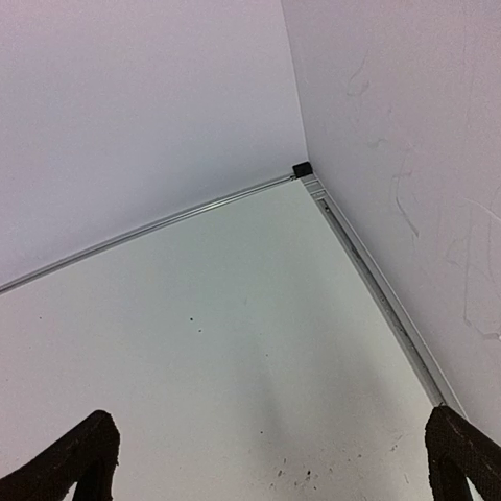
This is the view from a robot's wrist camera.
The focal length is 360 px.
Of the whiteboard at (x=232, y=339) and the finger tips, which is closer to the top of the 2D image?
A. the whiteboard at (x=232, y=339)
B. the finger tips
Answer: A
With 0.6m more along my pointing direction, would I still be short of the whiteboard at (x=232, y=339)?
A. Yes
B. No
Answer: B
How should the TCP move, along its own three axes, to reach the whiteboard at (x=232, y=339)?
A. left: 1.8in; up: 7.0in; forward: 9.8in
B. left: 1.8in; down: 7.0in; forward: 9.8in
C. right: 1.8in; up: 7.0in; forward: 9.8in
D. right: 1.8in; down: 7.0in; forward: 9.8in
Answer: B
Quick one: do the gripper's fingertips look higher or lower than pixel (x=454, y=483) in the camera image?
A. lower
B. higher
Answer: B
